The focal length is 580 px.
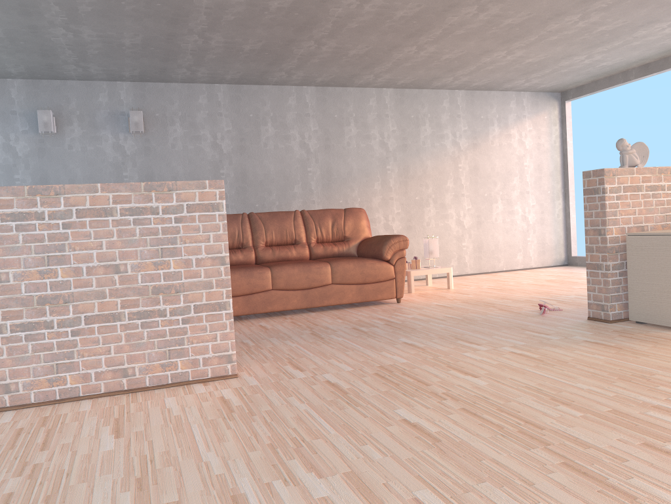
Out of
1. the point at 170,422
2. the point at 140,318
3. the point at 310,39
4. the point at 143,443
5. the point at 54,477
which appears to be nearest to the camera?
the point at 54,477

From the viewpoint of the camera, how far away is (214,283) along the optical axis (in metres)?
3.07

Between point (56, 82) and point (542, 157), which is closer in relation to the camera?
point (56, 82)

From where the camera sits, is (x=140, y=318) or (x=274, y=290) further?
(x=274, y=290)

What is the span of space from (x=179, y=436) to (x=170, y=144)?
4799mm

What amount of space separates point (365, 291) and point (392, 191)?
233 centimetres

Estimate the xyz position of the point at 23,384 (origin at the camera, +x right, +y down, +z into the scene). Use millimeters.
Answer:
(-1486, 630, 2771)

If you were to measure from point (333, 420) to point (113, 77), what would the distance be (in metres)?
5.08

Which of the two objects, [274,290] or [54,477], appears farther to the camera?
[274,290]

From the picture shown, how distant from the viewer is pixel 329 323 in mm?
4676

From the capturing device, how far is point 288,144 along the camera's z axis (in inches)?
273

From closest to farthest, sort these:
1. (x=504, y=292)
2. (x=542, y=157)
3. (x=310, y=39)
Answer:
(x=310, y=39) → (x=504, y=292) → (x=542, y=157)

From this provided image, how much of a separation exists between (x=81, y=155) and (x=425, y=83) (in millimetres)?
4105

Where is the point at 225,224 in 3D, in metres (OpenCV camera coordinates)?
(-0.58, -0.15, 3.08)

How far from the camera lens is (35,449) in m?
2.21

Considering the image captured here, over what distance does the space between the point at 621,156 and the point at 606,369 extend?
191 centimetres

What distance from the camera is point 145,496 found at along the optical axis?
1757 millimetres

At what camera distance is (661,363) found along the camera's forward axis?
2.88 metres

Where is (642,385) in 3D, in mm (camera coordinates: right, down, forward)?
(1349, 586, 2554)

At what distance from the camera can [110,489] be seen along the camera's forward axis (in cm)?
182

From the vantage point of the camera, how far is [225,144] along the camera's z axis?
22.0 ft

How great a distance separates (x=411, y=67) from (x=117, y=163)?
3391 mm

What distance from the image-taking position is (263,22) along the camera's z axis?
187 inches
